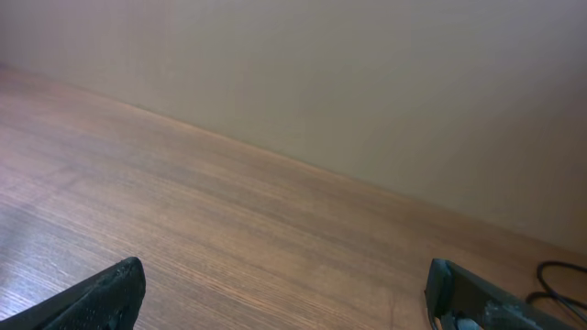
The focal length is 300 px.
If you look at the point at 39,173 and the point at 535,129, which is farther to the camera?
the point at 535,129

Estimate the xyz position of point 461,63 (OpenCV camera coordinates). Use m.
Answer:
(0.299, -0.176, 0.514)

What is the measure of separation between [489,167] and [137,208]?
1.995 ft

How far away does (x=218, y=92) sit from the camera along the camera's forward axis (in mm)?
649

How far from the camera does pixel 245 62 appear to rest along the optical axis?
24.06 inches

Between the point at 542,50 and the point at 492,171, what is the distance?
21.8cm

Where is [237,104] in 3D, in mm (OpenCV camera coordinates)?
(-116, -130, 649)

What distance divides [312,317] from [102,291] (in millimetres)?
272

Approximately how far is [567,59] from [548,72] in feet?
0.096

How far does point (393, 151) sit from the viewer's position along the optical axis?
1.964 feet

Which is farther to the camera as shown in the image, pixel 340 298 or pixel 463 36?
pixel 463 36

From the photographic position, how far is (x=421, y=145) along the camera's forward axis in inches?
22.86

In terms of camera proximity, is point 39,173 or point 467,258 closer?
point 39,173

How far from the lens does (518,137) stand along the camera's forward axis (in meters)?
0.532

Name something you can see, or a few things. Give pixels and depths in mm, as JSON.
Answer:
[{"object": "pale wall", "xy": [367, 82], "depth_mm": 565}]

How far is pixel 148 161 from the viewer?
1.640 ft

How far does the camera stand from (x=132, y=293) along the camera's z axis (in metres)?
0.087

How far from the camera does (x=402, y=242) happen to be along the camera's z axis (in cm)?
46.3
